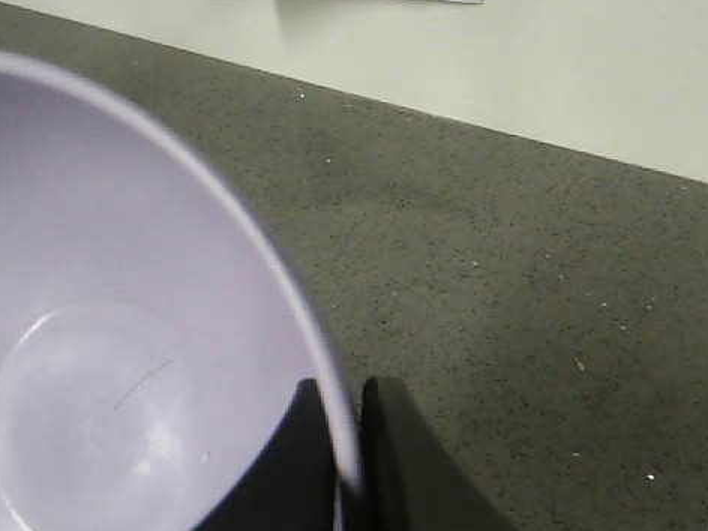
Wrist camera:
ok so the point at (587, 182) and the point at (6, 404), which one is further away from the camera in this shot
=> The point at (587, 182).
The point at (381, 305): less than 8.5 inches from camera?
=> No.
Looking at this photo, what's the depth of the point at (632, 447)? Round it. Write numbers in words.
=> Eighteen inches.
With the point at (71, 360) as zero, what's the depth of the point at (497, 159)? Round it. Write numbers in words.
=> Eighteen inches.
Guess how far the point at (441, 269) is from the lens. Round it. Write numbers in words.
=> Twenty-one inches.
